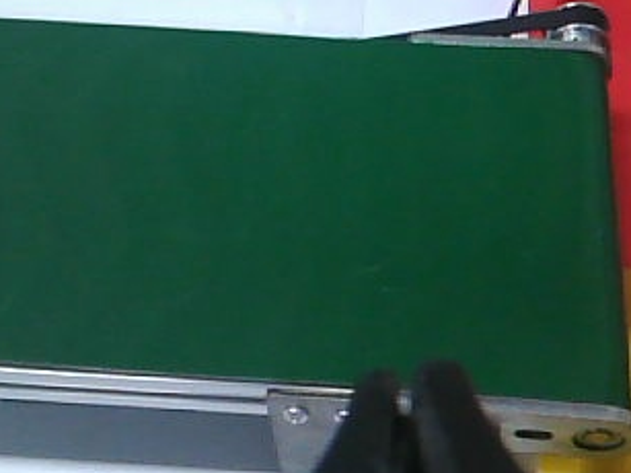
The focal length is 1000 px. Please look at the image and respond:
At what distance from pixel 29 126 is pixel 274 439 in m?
0.148

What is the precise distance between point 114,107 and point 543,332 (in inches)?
7.10

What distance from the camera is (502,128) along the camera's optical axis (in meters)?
0.366

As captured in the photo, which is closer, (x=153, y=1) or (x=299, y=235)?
(x=299, y=235)

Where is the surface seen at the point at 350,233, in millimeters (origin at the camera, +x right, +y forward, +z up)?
(12, 346, 1)

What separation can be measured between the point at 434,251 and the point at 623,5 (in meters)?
0.228

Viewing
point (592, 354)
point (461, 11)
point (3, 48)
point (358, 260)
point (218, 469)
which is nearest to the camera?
point (592, 354)

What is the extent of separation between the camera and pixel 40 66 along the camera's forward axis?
0.400 metres

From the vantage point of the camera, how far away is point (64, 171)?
1.212 ft

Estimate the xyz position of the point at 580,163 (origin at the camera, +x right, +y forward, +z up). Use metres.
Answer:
(0.095, 0.355, 0.026)

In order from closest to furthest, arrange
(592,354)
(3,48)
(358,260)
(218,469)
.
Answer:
(592,354) < (358,260) < (218,469) < (3,48)

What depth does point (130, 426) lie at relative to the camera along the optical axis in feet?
1.201

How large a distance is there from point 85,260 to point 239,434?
0.080 meters

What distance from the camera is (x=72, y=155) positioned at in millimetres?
374

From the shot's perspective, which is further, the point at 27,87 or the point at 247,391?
the point at 27,87

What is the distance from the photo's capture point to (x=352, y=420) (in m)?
0.100

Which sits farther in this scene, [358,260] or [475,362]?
[358,260]

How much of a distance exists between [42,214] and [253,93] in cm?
8.8

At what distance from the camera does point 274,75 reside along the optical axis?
389 millimetres

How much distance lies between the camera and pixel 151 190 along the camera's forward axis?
36.2 centimetres

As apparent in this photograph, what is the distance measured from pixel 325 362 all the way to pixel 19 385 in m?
0.096

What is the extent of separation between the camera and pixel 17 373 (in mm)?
328

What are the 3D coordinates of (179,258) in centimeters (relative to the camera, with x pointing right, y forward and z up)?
(-4.5, 34.5, -0.7)
